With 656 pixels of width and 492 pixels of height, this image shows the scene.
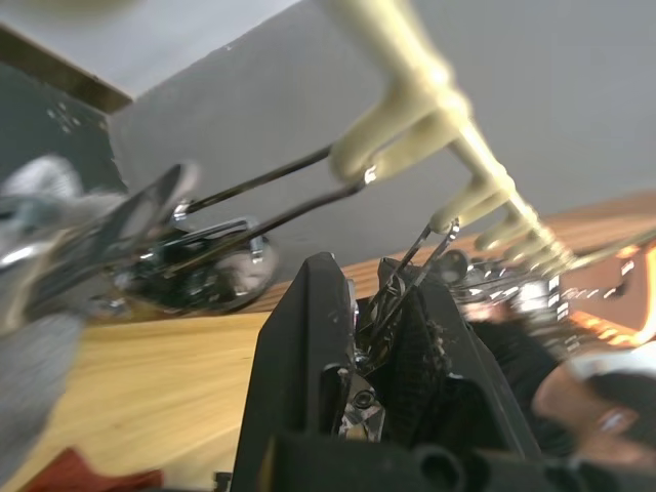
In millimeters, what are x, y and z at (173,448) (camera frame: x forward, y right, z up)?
(297, -114, -147)

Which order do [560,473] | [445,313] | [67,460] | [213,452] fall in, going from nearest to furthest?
[560,473] < [445,313] < [67,460] < [213,452]

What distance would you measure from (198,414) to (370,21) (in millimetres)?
311

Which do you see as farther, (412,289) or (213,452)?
(213,452)

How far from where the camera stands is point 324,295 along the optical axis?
0.08 m

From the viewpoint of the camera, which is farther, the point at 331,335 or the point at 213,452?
the point at 213,452

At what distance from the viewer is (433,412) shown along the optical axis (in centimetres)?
6.6

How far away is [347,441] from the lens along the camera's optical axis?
1.98 inches

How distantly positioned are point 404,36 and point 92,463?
282 mm

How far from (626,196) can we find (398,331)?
397mm

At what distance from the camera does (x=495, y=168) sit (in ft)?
0.48

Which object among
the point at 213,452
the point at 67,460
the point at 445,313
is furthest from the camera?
the point at 213,452

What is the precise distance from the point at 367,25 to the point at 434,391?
4.02 inches

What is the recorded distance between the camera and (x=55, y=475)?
22.2 cm

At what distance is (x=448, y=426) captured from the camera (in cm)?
6.5

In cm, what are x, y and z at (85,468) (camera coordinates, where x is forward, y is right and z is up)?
(23.8, -14.4, -13.1)

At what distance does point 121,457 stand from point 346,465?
27.6 cm

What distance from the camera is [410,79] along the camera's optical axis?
0.401ft

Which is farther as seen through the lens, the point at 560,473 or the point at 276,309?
the point at 276,309

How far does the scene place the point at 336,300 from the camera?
0.245 feet

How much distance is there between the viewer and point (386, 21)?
0.382ft

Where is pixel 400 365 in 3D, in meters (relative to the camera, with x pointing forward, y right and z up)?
(0.075, 0.013, -0.022)
